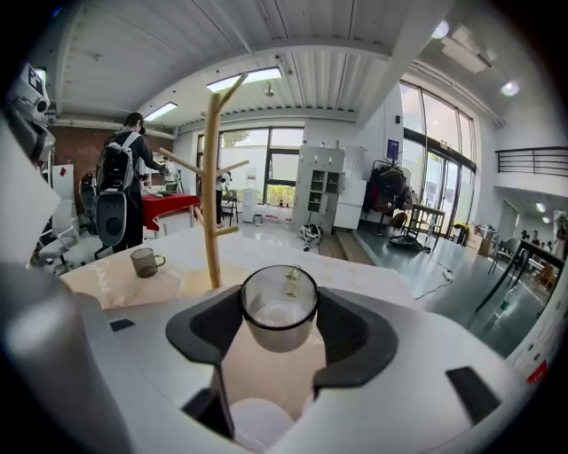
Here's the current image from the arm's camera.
**Question:** What's the range from the camera to the surface at (225,214)?
**Answer:** Approx. 3.56 meters.

**Question:** How far off is the surface at (298,207) from whoever took this picture?
**Answer:** Approx. 2.86 meters.

**Question:** Compute the depth of the surface at (308,130) in camera coordinates.
**Answer:** Approx. 2.77 meters.

**Question:** Please report the distance between the lens and the surface at (367,165).
**Answer:** Approx. 2.62 meters.

**Question:** Estimate the real-world distance between the surface at (225,214) and the surface at (298,207).
**Answer:** Approx. 2.04 meters.

